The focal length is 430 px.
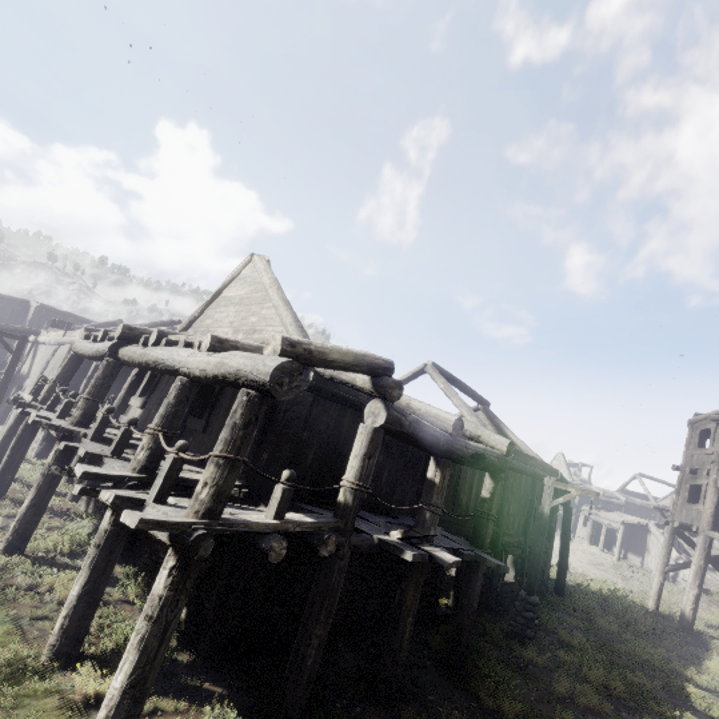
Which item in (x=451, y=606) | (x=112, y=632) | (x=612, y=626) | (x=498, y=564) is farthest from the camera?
(x=612, y=626)

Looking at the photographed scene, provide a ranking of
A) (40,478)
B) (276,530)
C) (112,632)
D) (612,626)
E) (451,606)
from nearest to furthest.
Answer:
(276,530) < (112,632) < (40,478) < (451,606) < (612,626)

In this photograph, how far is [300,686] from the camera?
609 cm

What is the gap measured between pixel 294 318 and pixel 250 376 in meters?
4.79

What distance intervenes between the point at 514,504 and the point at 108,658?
42.4 ft

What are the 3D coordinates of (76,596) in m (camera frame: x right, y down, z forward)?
(-4.28, 3.64, 6.67)

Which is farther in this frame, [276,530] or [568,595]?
[568,595]

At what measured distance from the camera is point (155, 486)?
20.7 ft

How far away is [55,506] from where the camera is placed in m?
13.7

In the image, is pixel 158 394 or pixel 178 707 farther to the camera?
pixel 158 394

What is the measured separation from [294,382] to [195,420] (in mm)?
6525

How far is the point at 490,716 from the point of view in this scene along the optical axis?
7661 millimetres

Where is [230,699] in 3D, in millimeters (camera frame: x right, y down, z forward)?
(-1982, 5275, 6555)

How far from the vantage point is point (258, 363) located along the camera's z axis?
20.0 feet

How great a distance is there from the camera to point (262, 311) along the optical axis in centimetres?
1181

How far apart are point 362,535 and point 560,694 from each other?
22.2ft

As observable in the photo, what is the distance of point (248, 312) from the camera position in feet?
40.6

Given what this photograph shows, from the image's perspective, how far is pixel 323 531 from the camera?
6.57 metres

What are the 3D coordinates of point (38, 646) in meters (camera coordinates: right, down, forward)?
(-4.97, 4.48, 6.82)

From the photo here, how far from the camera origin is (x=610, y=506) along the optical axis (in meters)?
43.0

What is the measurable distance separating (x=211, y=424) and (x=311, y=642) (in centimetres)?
616

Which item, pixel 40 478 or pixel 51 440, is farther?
pixel 51 440

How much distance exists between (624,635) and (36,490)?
19203 millimetres
